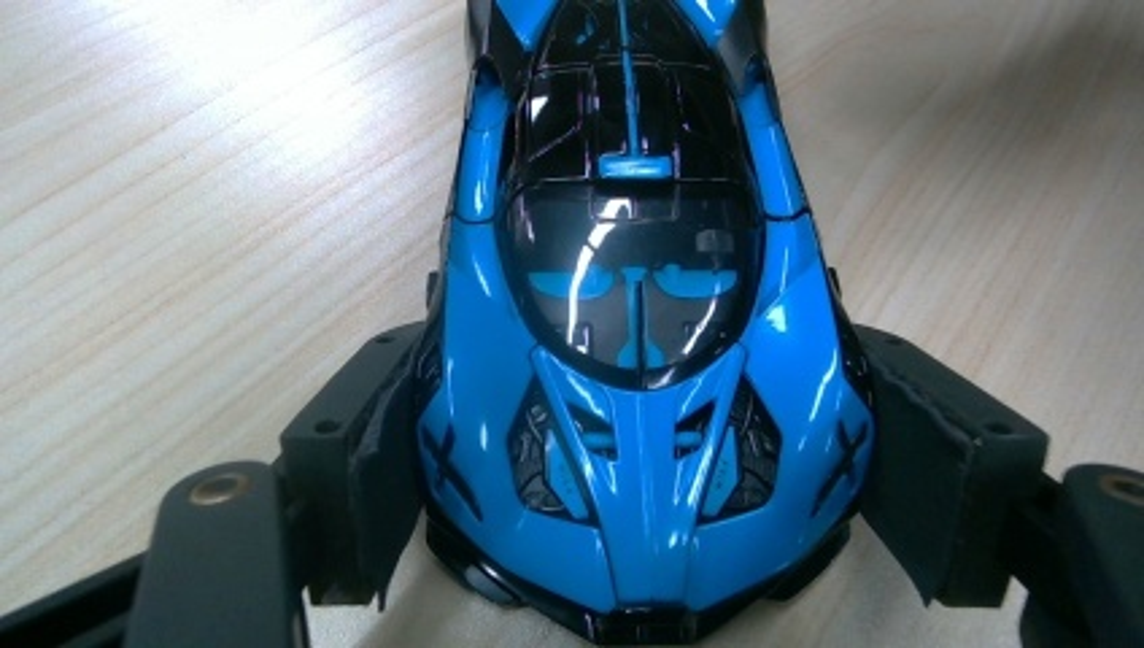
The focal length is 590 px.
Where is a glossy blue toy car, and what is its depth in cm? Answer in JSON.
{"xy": [646, 425], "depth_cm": 7.3}
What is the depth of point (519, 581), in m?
0.071
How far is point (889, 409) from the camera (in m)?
0.074
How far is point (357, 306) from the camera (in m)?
0.119
